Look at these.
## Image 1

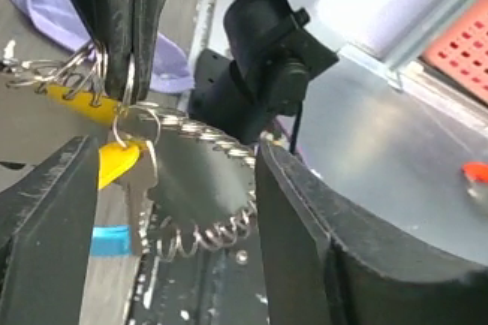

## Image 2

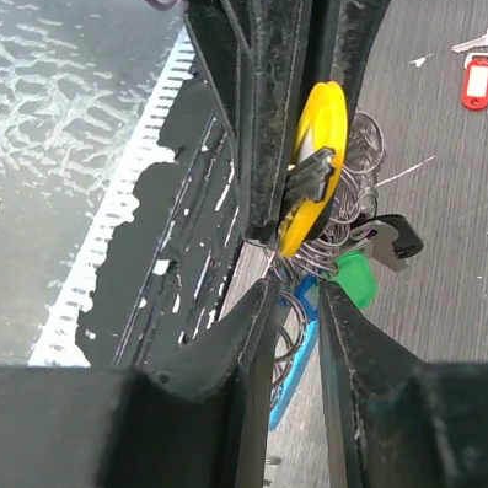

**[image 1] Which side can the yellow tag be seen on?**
Left.

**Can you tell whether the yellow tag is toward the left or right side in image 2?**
Right.

